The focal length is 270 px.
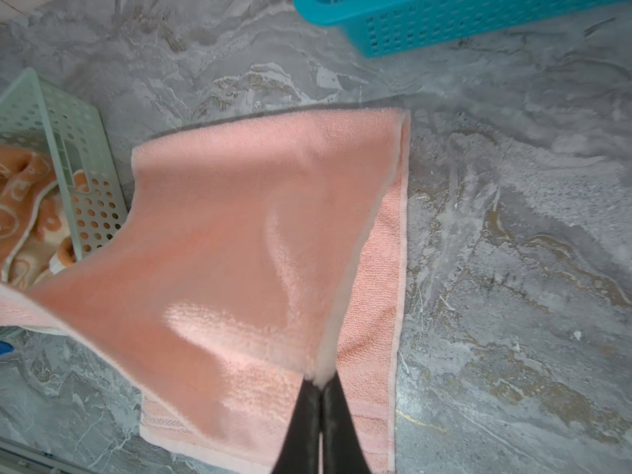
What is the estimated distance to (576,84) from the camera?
0.22 meters

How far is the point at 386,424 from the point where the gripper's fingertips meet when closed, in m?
0.23

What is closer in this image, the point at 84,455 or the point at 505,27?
the point at 505,27

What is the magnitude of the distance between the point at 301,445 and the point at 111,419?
0.48 m

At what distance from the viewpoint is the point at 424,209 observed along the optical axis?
0.26 m

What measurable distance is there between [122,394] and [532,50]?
61.0cm

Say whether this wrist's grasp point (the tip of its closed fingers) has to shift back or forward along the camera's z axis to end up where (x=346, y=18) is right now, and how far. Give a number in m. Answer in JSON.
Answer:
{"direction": "forward", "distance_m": 0.086}

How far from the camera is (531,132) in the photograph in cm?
23.1

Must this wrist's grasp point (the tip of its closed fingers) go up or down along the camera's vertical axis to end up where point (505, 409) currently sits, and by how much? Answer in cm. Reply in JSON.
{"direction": "down", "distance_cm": 9.5}

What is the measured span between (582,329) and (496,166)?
0.15m

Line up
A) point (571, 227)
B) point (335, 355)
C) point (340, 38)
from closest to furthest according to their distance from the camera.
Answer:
point (335, 355)
point (571, 227)
point (340, 38)

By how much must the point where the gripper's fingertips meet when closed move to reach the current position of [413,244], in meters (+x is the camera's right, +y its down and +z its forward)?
(0.096, -0.042, 0.166)

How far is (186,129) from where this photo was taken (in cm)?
35.3

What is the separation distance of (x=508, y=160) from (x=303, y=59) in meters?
0.23

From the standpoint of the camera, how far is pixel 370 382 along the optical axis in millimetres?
272

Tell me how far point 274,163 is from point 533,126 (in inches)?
9.85

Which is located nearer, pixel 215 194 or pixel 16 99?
pixel 215 194

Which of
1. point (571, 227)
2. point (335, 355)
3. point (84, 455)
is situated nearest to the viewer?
point (335, 355)

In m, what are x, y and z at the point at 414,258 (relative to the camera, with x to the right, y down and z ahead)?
(0.097, 0.020, 0.261)

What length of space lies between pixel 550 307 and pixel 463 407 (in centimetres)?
11.4

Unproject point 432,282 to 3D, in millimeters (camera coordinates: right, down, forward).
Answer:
(112, 41, 255)

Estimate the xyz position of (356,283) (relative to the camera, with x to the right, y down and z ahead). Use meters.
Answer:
(0.042, 0.046, 0.278)

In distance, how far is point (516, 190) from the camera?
0.23 m

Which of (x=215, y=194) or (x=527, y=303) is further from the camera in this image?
(x=215, y=194)

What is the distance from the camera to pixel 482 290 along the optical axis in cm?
24.2

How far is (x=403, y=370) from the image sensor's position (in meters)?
0.26

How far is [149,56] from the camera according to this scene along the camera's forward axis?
37.6 cm
